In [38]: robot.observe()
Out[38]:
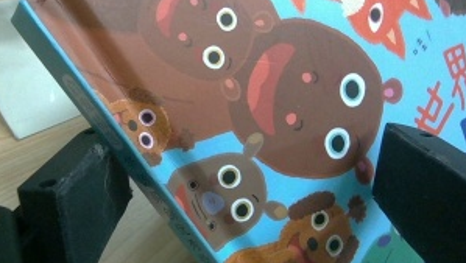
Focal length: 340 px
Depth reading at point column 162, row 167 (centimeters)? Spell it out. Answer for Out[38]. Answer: Eight centimetres
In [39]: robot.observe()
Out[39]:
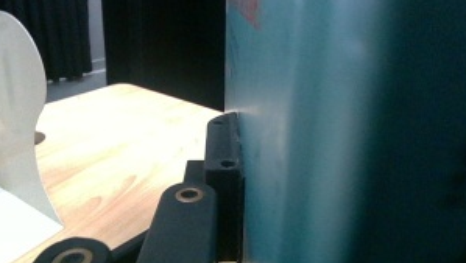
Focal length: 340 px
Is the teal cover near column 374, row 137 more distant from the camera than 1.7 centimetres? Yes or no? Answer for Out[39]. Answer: Yes
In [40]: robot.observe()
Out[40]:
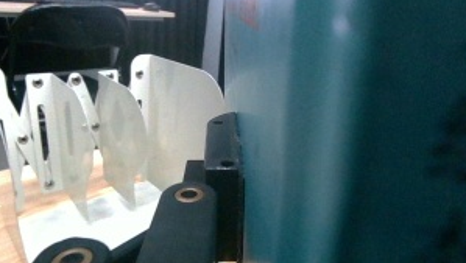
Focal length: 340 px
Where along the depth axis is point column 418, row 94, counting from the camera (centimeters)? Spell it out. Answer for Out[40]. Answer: Four centimetres
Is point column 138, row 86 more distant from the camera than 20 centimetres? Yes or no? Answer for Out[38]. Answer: No
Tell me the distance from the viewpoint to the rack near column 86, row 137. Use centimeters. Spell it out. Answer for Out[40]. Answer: Thirty-four centimetres
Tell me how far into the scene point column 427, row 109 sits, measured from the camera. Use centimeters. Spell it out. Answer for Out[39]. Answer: Four centimetres
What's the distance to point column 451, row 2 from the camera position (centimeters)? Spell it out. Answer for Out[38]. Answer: Twelve centimetres
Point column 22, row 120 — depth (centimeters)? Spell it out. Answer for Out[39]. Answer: Twenty-six centimetres
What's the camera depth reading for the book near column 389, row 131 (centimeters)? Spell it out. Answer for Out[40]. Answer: Four centimetres
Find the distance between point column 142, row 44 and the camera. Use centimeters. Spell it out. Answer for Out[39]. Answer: One hundred thirty-one centimetres
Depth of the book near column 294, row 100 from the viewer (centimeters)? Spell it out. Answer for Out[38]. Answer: Ten centimetres
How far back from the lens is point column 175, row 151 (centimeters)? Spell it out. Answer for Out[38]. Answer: Eight centimetres
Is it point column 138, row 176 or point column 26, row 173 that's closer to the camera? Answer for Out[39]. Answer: Point column 26, row 173
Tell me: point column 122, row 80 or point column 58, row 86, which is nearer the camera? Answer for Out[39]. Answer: Point column 122, row 80
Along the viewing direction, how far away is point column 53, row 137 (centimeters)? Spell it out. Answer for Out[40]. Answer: Thirty-five centimetres
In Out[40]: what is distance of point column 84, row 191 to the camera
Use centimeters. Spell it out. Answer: Thirty-three centimetres
